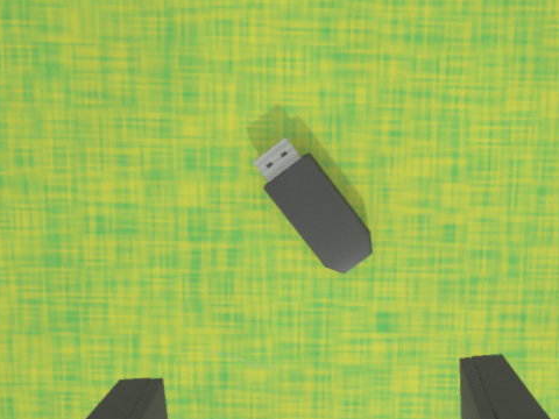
the spot at (511, 55) alignment move from the gripper's centerline	6.4 centimeters right, then 6.6 centimeters up
the plug axial distance ahead of gripper	9.1 centimeters
axial distance tip to the spot at (511, 55)	9.9 centimeters
